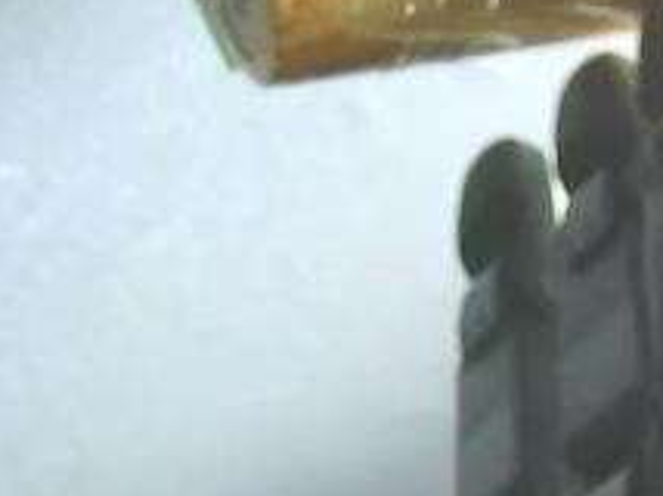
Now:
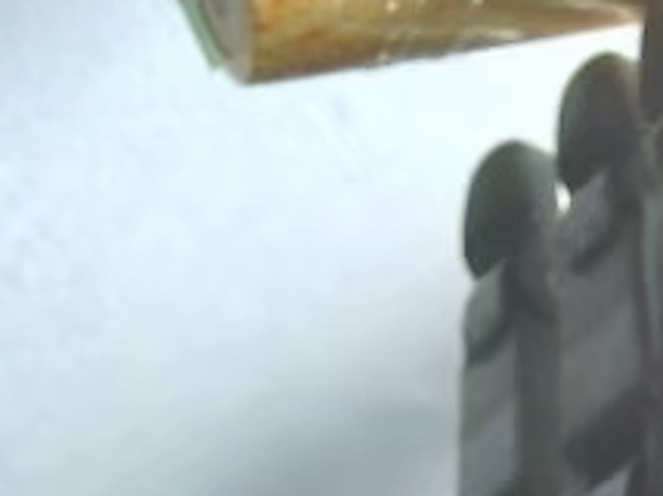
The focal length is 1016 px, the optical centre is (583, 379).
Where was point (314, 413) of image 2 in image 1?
[322, 417]
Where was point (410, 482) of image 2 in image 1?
[416, 486]
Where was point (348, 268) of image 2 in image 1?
[358, 271]
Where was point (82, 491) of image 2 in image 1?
[91, 492]
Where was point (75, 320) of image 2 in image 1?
[88, 322]
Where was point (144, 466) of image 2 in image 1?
[153, 468]
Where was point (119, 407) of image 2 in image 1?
[129, 409]
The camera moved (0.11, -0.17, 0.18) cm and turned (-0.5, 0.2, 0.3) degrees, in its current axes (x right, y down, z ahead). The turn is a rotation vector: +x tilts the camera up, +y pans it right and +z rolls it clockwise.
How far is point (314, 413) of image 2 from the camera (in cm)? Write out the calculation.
In image 1: (322, 417)
Lens distortion: small
Without the rotation = (322, 417) rotated by (0.5, -0.2, -0.3) degrees = (318, 410)
Parallax in x = 318 - 314 = 4 px, too small to triangulate
Depth by eye ~ 39.5 cm
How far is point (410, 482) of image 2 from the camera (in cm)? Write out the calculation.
In image 1: (416, 486)
Lens distortion: small
Without the rotation = (416, 486) rotated by (0.5, -0.2, -0.3) degrees = (413, 478)
Parallax in y = 478 - 482 = -4 px, too small to triangulate
Depth by eye ~ 48.5 cm
